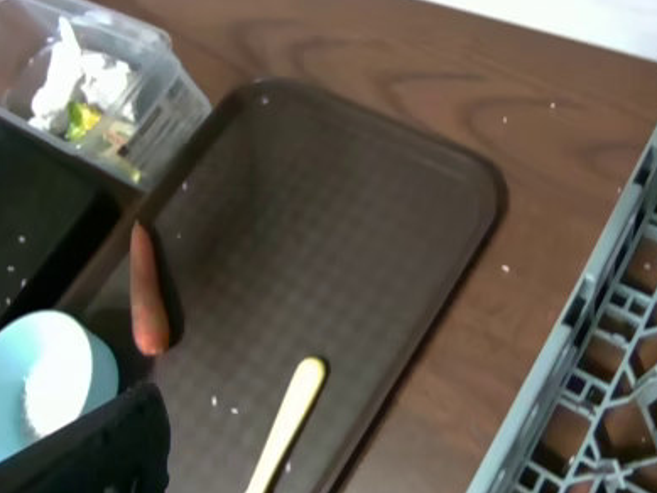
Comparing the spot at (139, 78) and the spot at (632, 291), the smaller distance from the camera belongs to the spot at (632, 291).
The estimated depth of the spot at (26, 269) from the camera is 57.2 centimeters.
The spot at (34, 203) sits 60.4 centimeters from the camera.
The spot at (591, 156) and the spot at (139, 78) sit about 38.1 centimeters from each other.
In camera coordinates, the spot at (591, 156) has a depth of 41.4 centimeters.
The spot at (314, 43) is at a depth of 56.5 centimeters.
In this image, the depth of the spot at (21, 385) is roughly 50.8 centimeters.
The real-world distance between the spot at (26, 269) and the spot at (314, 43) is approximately 35.9 centimeters.
